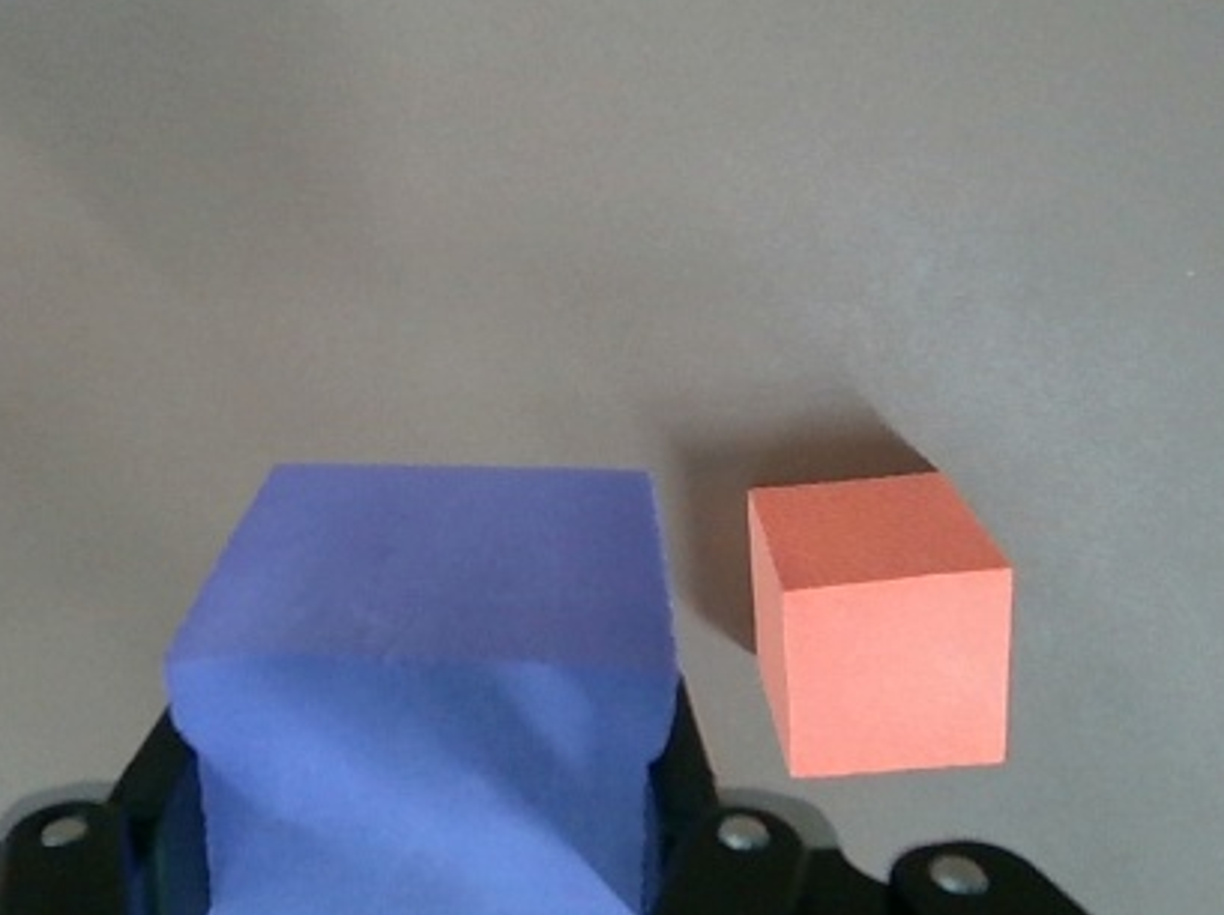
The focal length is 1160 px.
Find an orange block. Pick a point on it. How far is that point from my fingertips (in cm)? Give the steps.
Where the fingertips would meet: at (433, 771), depth ≈ 16.4 cm
Orange block: at (887, 590), depth ≈ 30.5 cm
Forward = object depth − fingertip depth = 30.5 − 16.4 = 14.1 cm
Right of the fingertips ≈ 11.1 cm
Down from the fingertips ≈ 0.6 cm
Straight-line distance = √(forward² + right² + down²) = √(14.1² + 11.1² + 0.6²) = 18.0 cm
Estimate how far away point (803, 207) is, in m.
0.34
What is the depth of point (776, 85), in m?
0.32
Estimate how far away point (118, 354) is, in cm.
35.4
